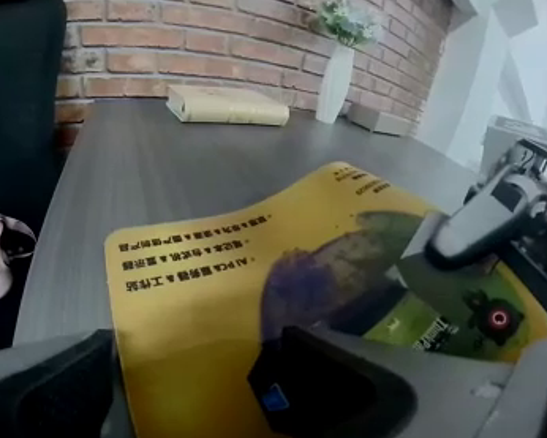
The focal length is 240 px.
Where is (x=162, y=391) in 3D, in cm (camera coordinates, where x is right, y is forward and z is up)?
(-4.3, 8.3, -7.7)

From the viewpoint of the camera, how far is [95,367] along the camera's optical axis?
0.05m

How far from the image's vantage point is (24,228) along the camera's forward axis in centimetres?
33.3

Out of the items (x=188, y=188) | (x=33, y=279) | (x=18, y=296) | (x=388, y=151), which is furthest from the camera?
(x=388, y=151)

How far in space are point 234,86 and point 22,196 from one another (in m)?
0.59

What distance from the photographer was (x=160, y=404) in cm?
7.8

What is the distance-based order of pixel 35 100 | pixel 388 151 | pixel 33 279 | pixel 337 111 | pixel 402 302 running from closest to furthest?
pixel 33 279 < pixel 402 302 < pixel 35 100 < pixel 388 151 < pixel 337 111

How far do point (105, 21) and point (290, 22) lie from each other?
0.48 meters

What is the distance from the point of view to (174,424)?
74mm

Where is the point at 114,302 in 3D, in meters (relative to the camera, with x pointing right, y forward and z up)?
(-0.082, 0.104, -0.047)

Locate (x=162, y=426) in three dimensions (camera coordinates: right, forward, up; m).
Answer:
(-0.039, 0.072, -0.086)

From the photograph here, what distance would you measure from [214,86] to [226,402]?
0.66 meters

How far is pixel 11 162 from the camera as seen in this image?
0.27m

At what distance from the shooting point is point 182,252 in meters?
0.15

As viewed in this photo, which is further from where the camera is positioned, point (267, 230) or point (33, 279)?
point (267, 230)

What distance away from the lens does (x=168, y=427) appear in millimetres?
72

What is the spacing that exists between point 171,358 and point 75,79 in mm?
613

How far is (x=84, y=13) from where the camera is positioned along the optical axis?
0.30 meters

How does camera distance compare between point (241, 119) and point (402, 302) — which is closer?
point (402, 302)

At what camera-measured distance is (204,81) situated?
551mm

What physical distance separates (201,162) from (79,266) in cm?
19.1

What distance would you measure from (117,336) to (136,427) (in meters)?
0.04

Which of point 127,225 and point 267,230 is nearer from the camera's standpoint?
point 127,225
